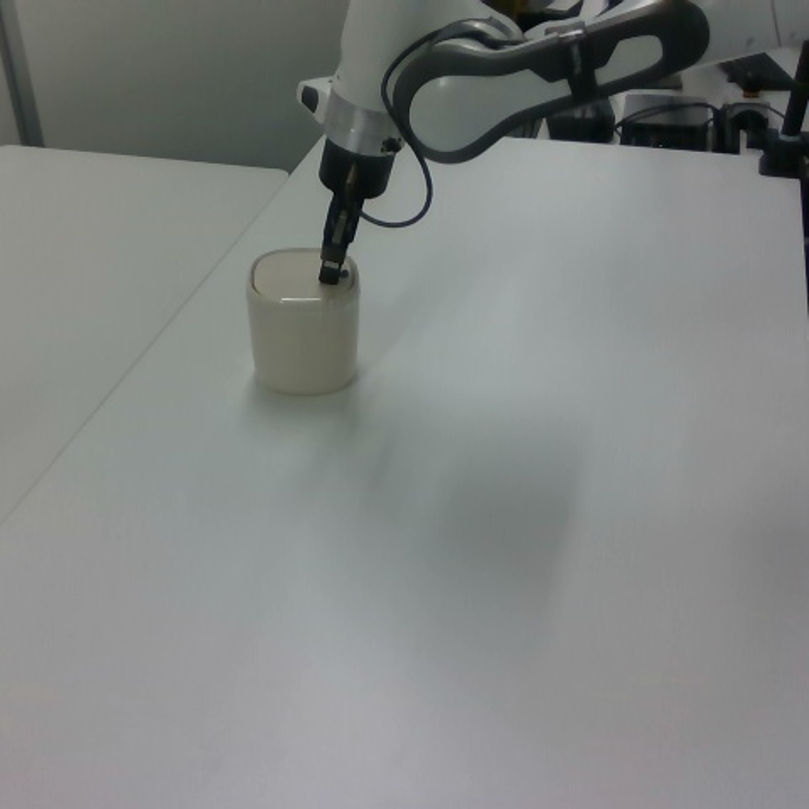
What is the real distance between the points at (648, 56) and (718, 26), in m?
0.059
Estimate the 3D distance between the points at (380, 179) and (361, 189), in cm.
2.2
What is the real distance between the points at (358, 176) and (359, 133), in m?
0.050
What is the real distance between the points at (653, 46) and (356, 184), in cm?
32.6
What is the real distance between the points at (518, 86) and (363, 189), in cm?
23.4
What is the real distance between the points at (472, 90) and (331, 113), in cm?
19.5
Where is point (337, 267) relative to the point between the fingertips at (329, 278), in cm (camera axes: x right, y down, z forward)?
0.8, -1.1, -2.1
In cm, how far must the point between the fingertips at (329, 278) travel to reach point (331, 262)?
3.3
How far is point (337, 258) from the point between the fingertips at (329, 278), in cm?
5.9
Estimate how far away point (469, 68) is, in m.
0.867
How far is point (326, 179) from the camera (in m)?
1.073
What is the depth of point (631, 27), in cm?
82.1
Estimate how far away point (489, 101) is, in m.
0.870
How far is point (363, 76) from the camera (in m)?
0.981
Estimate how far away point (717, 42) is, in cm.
82.9
